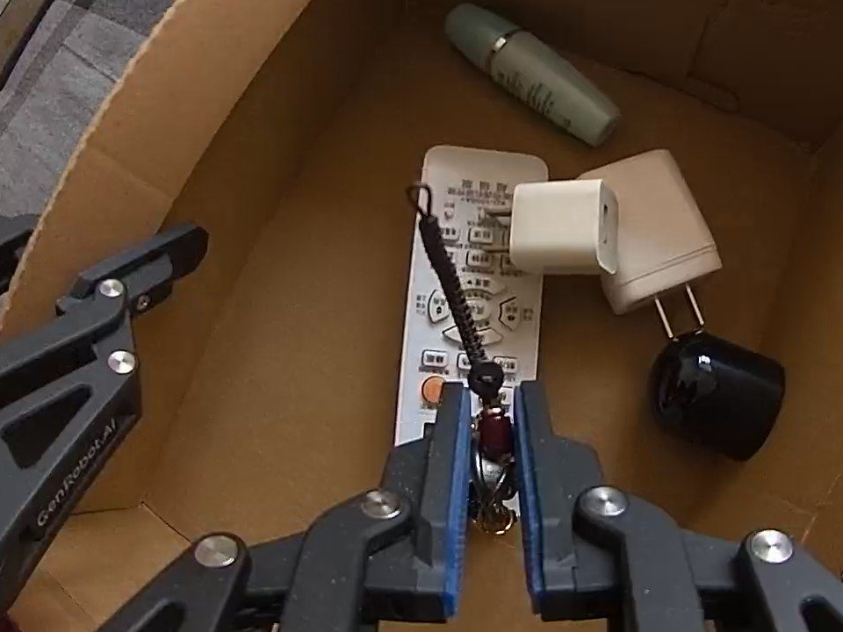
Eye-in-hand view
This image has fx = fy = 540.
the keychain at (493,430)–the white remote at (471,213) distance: 0.09 metres
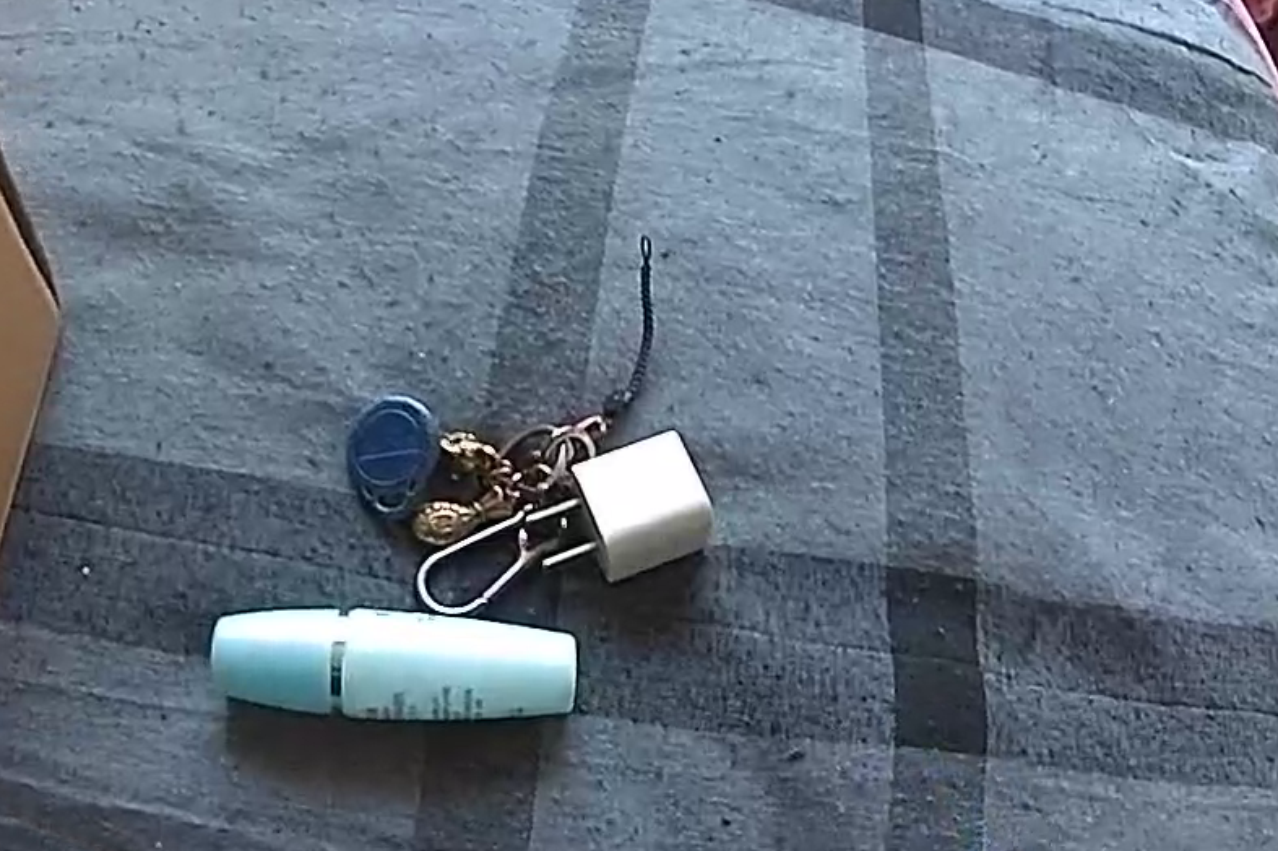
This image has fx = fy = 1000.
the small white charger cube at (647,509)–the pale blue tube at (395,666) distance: 0.07 metres
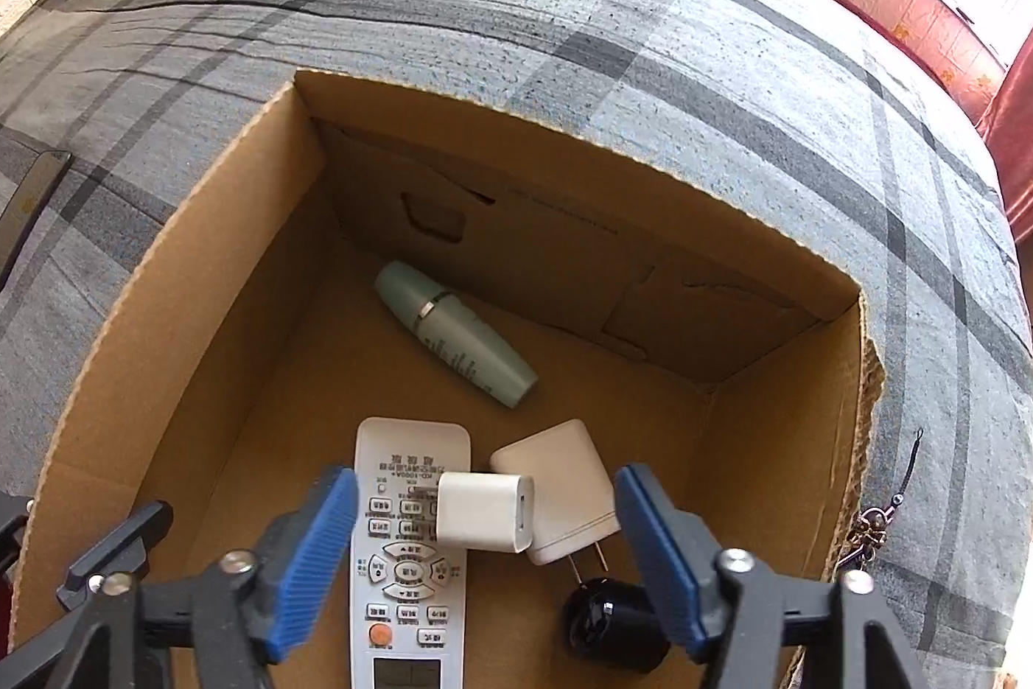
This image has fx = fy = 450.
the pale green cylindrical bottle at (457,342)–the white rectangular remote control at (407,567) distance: 0.10 metres
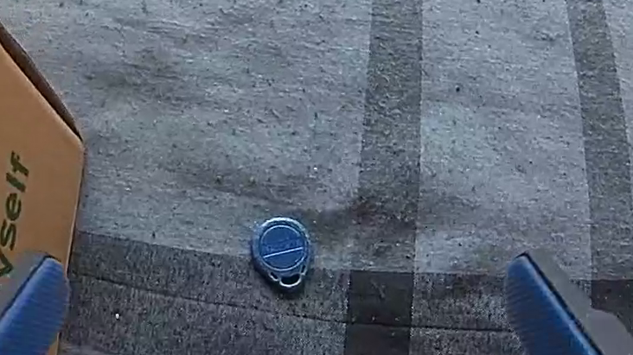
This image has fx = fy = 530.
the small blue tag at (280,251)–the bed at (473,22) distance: 0.16 metres
